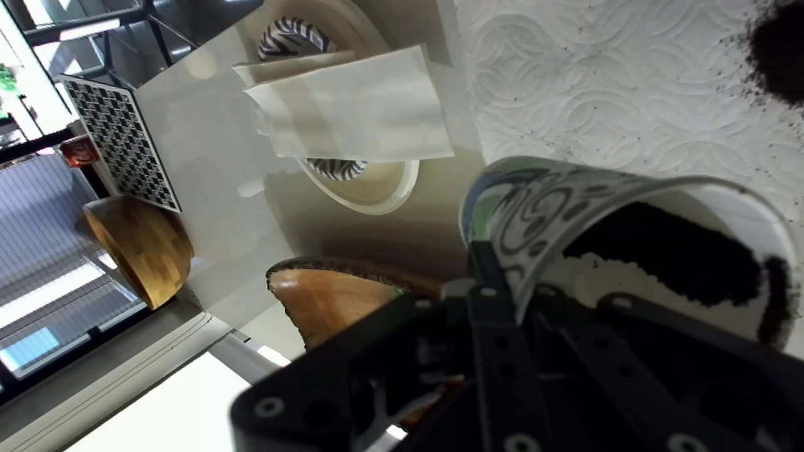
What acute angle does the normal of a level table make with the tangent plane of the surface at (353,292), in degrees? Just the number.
83
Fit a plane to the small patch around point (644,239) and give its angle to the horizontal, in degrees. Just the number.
21
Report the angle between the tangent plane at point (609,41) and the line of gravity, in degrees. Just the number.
89
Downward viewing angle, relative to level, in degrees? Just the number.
34
